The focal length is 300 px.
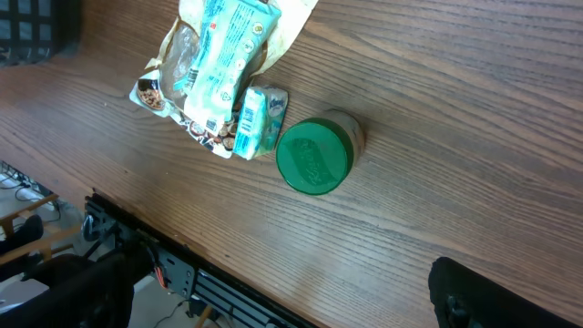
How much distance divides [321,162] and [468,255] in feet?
0.635

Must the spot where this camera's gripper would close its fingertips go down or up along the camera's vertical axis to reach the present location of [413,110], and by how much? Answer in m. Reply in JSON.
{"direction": "up", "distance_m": 0.086}

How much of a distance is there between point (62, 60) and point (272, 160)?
1.304 ft

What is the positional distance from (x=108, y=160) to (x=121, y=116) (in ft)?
0.302

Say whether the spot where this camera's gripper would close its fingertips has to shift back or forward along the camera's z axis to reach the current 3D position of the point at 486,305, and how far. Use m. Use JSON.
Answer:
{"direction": "back", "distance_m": 0.026}

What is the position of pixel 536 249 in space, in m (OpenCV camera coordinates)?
(0.235, 0.082, 0.277)

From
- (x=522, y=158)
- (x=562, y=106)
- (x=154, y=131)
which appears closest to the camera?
(x=562, y=106)

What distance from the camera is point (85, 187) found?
542 mm

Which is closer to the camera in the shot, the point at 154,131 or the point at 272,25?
the point at 272,25

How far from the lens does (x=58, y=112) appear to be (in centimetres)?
51.3

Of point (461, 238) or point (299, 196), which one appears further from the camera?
point (299, 196)

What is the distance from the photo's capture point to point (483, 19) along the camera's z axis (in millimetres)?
248

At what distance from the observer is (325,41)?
304 millimetres

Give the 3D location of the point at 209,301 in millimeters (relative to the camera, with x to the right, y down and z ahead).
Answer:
(-126, 221, 469)

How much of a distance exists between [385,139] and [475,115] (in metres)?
0.082

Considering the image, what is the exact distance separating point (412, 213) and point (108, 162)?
1.556 feet

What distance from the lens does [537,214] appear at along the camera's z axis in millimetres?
269

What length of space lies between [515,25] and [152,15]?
1.301ft

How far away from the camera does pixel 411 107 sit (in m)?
0.288

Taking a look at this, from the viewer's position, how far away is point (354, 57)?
0.973ft

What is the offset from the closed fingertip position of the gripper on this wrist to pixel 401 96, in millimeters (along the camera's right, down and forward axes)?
(110, -100, 194)

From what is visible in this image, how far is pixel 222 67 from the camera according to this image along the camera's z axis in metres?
0.303

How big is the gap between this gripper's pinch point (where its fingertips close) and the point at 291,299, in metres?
0.357

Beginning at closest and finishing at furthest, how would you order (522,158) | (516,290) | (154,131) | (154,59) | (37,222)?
(522,158) → (516,290) → (154,59) → (154,131) → (37,222)

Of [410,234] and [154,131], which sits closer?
[410,234]

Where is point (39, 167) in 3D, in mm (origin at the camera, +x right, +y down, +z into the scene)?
(-500, 9, 587)

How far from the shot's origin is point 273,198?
381 mm
